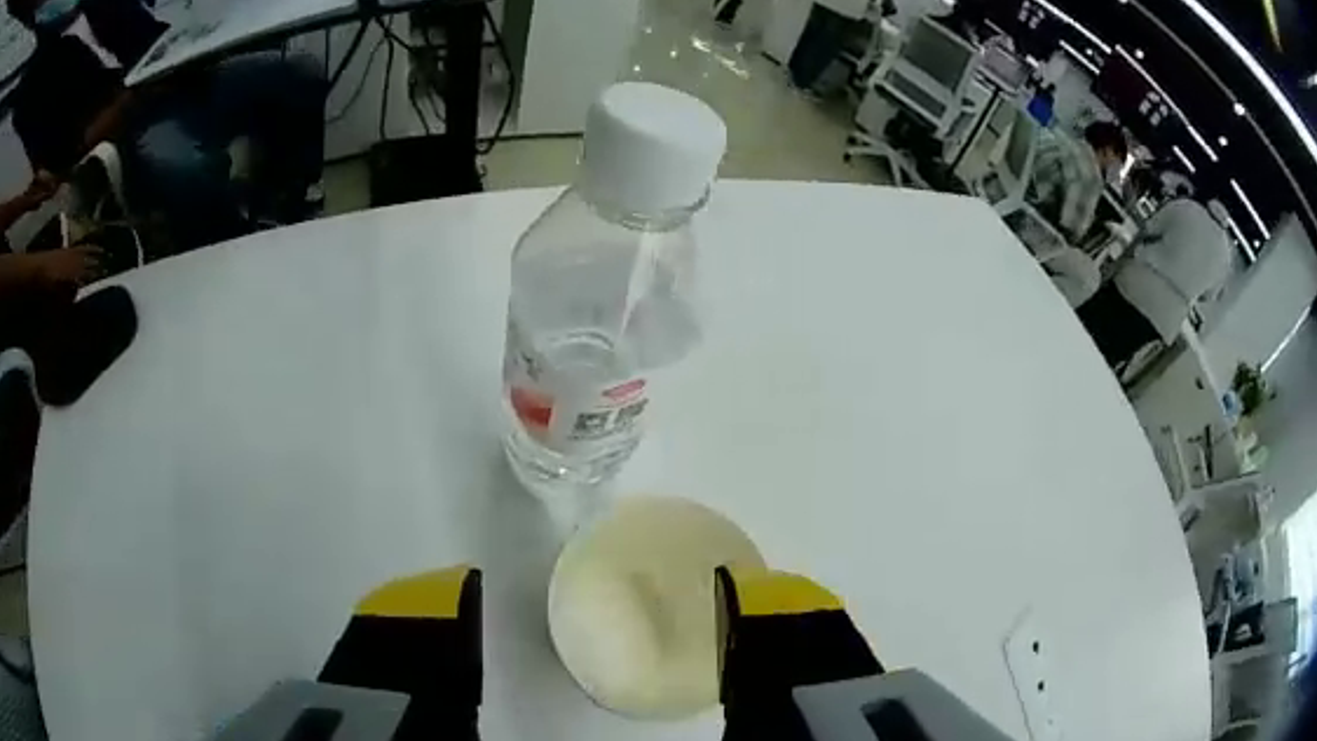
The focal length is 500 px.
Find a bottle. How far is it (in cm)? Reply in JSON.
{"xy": [603, 266], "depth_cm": 12.1}
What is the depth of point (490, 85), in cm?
171.8
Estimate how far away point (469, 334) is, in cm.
26.6
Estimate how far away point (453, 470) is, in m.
0.220
